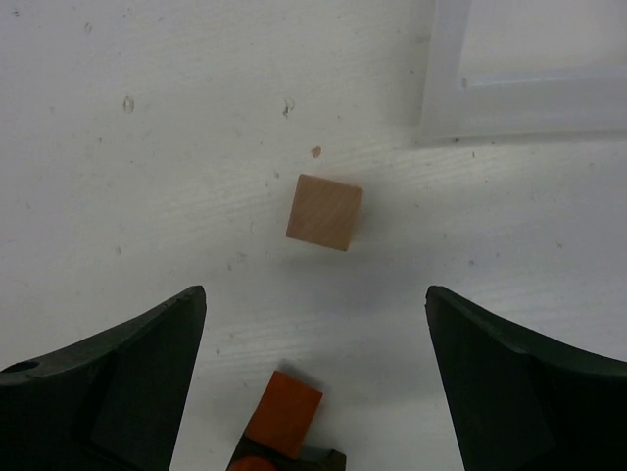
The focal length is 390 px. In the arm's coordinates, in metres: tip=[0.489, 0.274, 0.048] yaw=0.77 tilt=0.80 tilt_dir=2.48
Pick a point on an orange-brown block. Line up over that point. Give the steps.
Orange-brown block: at (284, 414)
Where the gripper would land: (334, 266)
Error right in the picture: about -0.026 m
Error up in the picture: about -0.078 m
Picture right, in the arm's axes = (cos(yaw), sin(yaw)) = (cos(0.77), sin(0.77)) = (0.718, 0.696)
Picture up, in the arm's axes = (-sin(yaw), cos(yaw)) = (-0.696, 0.718)
Move = error right * picture right + error up * picture up = -0.026 * (0.718, 0.696) + (-0.078) * (-0.696, 0.718) = (0.036, -0.074) m
New position = tip + move = (0.489, 0.274) + (0.036, -0.074) = (0.525, 0.200) m
Length of the move = sqrt(0.036^2 + (-0.074)^2) = 0.082 m
Lined up already (within 0.02 m)? 0.082 >= 0.02, so no
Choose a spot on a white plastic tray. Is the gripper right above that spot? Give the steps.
White plastic tray: at (528, 74)
Where the gripper would land: (334, 266)
Error right in the picture: about 0.079 m
Error up in the picture: about 0.081 m
Picture right, in the arm's axes = (cos(yaw), sin(yaw)) = (cos(0.77), sin(0.77)) = (0.718, 0.696)
Picture up, in the arm's axes = (-sin(yaw), cos(yaw)) = (-0.696, 0.718)
Move = error right * picture right + error up * picture up = 0.079 * (0.718, 0.696) + 0.081 * (-0.696, 0.718) = (0.000, 0.113) m
New position = tip + move = (0.489, 0.274) + (0.000, 0.113) = (0.489, 0.387) m
Length of the move = sqrt(0.000^2 + 0.113^2) = 0.113 m
Lined up (within 0.02 m)? 0.113 >= 0.02, so no
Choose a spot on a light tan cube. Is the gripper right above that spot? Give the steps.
Light tan cube: at (324, 212)
Where the gripper would land: (334, 266)
Error right in the picture: about -0.002 m
Error up in the picture: about 0.028 m
Picture right, in the arm's axes = (cos(yaw), sin(yaw)) = (cos(0.77), sin(0.77)) = (0.718, 0.696)
Picture up, in the arm's axes = (-sin(yaw), cos(yaw)) = (-0.696, 0.718)
Move = error right * picture right + error up * picture up = -0.002 * (0.718, 0.696) + 0.028 * (-0.696, 0.718) = (-0.021, 0.019) m
New position = tip + move = (0.489, 0.274) + (-0.021, 0.019) = (0.468, 0.293) m
Length of the move = sqrt((-0.021)^2 + 0.019^2) = 0.028 m
Lined up (within 0.02 m)? 0.028 >= 0.02, so no
